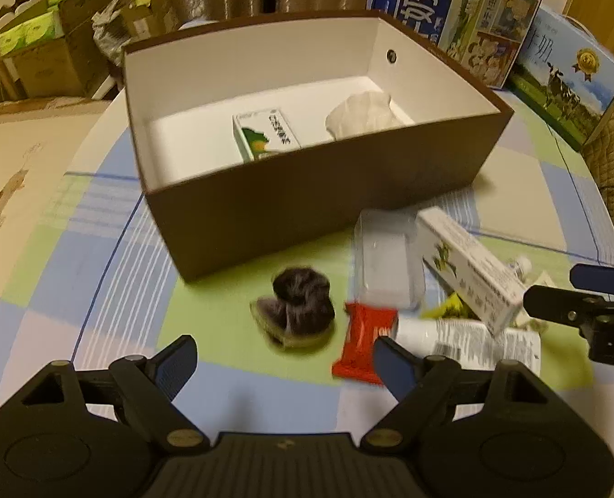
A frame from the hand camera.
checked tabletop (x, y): <121, 297>
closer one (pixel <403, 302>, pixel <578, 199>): Pixel <403, 302>
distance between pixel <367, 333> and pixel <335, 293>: 2 in
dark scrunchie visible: Yes
